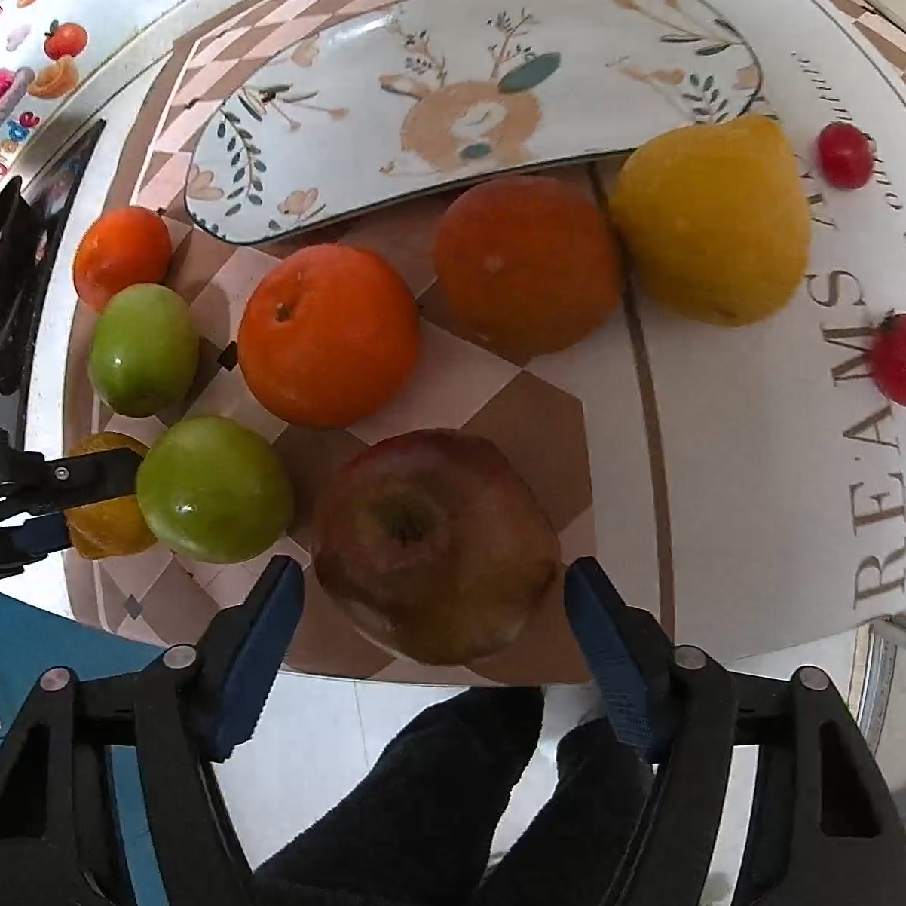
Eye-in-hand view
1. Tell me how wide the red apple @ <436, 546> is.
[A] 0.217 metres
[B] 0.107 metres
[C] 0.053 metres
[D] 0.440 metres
[C]
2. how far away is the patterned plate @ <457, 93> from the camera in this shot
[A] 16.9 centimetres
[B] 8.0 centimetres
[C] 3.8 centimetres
[A]
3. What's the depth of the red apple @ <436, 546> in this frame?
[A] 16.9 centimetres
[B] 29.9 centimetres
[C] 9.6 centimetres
[C]
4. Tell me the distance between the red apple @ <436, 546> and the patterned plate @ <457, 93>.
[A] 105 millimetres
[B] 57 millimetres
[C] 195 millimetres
[C]
